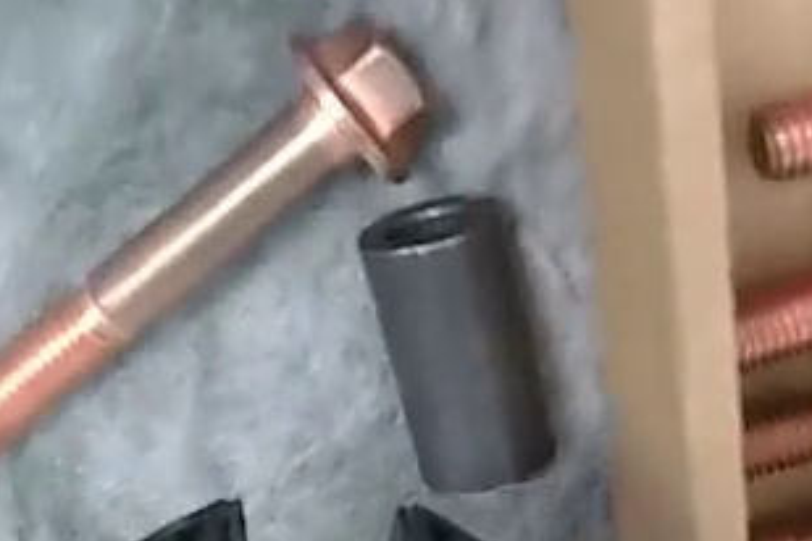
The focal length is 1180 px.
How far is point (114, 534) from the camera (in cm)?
15.7
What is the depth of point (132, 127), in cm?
14.0
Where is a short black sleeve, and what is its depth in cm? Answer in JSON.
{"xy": [458, 340], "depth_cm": 14.0}
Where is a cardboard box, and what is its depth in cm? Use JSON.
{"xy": [650, 248], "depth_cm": 12.1}
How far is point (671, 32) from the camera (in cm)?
10.5
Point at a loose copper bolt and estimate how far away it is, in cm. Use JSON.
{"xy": [190, 248], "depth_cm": 13.9}
